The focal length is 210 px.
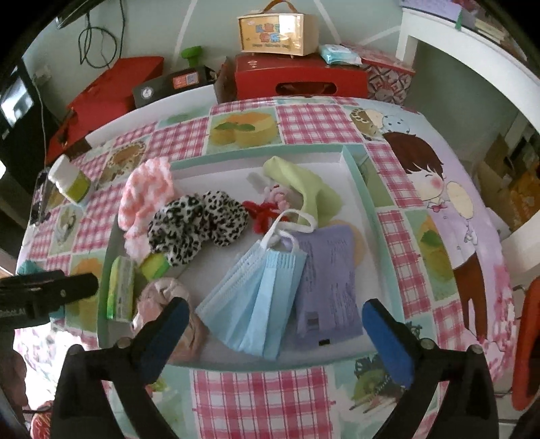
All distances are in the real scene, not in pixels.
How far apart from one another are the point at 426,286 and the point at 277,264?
0.532 ft

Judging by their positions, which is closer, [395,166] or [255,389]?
[255,389]

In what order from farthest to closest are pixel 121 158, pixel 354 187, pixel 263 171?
pixel 121 158, pixel 263 171, pixel 354 187

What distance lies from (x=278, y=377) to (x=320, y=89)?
1.784 feet

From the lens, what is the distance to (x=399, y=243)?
0.197m

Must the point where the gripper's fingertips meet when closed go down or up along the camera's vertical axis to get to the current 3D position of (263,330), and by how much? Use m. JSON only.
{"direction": "down", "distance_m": 0.031}

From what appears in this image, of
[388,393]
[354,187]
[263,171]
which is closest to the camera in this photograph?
[388,393]

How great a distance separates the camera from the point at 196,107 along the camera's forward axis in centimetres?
37.1

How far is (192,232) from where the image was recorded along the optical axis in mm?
177

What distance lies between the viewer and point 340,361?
0.144 m

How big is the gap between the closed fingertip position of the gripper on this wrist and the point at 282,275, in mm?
19

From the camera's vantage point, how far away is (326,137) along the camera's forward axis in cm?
27.6

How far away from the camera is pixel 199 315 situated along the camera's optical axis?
155 mm

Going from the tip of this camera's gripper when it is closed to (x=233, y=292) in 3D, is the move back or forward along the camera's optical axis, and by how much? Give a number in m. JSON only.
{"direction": "forward", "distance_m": 0.032}

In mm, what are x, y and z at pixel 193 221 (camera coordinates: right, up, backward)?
(-70, 14, -173)

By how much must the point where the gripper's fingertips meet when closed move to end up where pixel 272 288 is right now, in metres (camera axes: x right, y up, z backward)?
(-0.002, 0.001, -0.014)

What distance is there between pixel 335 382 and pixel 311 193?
0.168 metres

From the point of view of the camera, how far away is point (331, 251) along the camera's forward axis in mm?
160

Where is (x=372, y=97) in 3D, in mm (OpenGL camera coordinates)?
(294, 419, -460)

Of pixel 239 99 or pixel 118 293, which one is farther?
pixel 239 99

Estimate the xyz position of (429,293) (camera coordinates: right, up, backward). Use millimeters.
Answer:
(163, -58, -167)

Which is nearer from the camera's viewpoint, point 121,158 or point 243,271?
point 243,271

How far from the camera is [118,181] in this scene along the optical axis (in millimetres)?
275

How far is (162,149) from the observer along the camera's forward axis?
0.295m

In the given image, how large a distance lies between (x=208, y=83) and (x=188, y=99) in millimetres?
57

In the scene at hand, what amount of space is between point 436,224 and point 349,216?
123 mm

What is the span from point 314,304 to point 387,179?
19.7cm
